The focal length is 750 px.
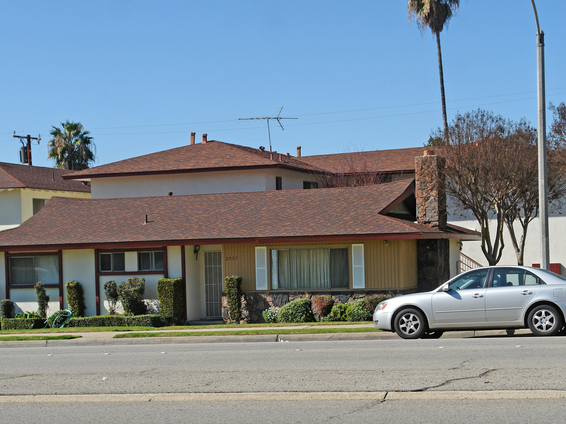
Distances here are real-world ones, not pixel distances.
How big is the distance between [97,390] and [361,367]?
12.2ft

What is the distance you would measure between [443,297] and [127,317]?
11.5m

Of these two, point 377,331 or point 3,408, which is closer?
point 3,408

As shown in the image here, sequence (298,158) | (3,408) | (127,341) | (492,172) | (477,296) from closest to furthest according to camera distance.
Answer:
(3,408) → (477,296) → (127,341) → (492,172) → (298,158)

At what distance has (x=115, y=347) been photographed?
16.9m

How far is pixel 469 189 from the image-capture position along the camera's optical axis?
28.0 metres

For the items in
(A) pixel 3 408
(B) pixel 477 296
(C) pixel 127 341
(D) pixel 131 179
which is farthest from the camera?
(D) pixel 131 179

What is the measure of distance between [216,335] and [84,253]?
887 centimetres

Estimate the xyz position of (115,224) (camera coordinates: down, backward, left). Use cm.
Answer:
(44, -2621, 584)

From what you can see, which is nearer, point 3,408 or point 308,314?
point 3,408

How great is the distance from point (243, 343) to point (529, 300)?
628 cm

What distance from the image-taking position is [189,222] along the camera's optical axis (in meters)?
25.5

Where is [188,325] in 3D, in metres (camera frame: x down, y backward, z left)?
(3.60, -23.94, 2.99)

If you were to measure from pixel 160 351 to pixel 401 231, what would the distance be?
29.9ft

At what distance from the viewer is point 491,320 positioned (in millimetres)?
14845

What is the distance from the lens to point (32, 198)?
38.1m

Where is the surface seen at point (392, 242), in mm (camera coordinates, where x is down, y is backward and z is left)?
(925, -22580, -3285)

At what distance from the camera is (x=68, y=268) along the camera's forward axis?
83.2 ft

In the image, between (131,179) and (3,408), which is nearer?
(3,408)

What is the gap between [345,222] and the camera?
76.0ft

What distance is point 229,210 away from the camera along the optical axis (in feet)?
86.4

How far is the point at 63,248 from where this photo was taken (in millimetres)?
24930

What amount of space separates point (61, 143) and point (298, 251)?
41.7m
